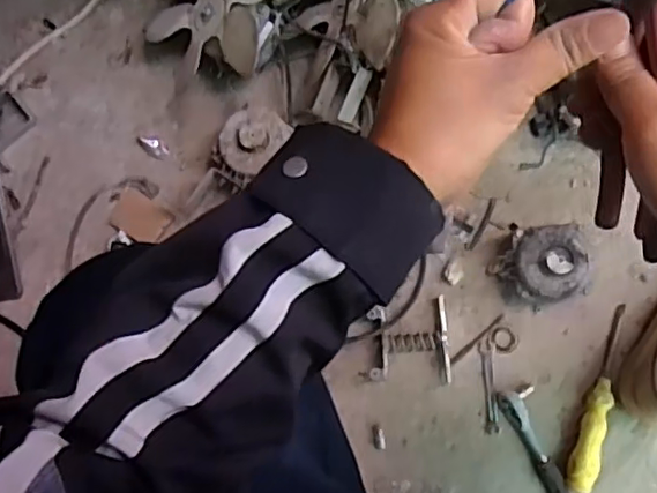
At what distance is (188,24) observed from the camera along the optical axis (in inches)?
29.39

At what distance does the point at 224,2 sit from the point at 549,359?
0.534 meters

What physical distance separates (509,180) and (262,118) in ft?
0.957

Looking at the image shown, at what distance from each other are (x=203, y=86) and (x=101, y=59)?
137 millimetres

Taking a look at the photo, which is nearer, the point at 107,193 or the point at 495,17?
the point at 495,17

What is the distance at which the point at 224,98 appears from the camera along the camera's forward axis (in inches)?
31.73

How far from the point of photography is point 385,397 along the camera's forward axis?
0.788m

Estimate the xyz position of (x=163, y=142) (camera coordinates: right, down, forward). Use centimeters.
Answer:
(-19.7, -12.4, 80.7)

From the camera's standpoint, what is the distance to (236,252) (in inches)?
10.86

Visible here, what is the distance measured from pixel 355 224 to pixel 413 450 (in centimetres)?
55.1

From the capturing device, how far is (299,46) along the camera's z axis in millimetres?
761

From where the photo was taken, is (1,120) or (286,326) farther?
(1,120)

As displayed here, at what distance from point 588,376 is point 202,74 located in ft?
1.829

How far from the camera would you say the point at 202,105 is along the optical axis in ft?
2.658

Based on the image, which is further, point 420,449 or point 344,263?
point 420,449

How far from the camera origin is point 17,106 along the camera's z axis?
2.655ft

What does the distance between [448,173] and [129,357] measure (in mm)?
152

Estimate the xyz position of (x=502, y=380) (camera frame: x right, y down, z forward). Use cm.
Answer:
(19.5, 15.0, 77.0)

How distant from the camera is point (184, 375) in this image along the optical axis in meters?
0.278

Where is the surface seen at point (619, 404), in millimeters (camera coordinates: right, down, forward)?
(318, 173, 753)

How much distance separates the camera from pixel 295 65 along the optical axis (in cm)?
78.8
